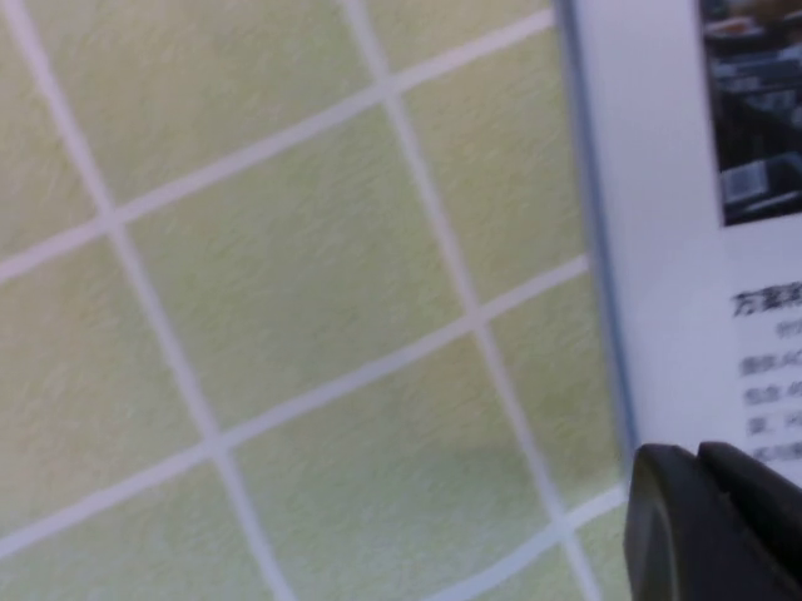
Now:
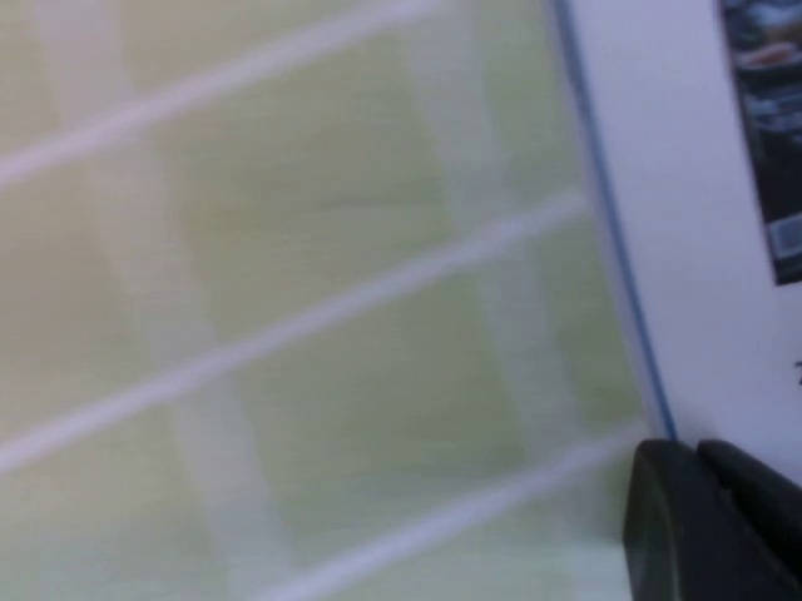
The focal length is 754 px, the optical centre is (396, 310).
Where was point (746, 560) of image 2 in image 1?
on the gripper
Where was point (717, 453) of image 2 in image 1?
on the gripper
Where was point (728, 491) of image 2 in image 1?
on the gripper
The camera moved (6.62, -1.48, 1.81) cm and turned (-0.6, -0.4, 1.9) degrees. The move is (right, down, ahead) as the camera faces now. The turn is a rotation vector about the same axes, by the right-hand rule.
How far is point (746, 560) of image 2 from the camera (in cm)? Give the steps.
Same point in image 1: it moves with the camera, so can't triangulate
Estimated depth ~ 7.9 cm
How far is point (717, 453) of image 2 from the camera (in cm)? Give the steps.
Same point in image 1: it moves with the camera, so can't triangulate
Estimated depth ~ 10.6 cm
